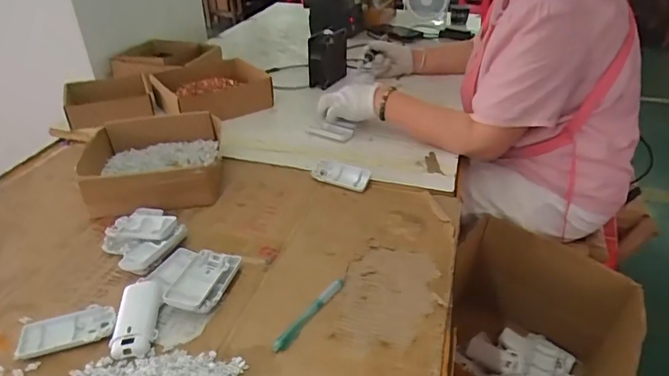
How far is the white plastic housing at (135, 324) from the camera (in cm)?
54.2
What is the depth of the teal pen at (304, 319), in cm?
56.8
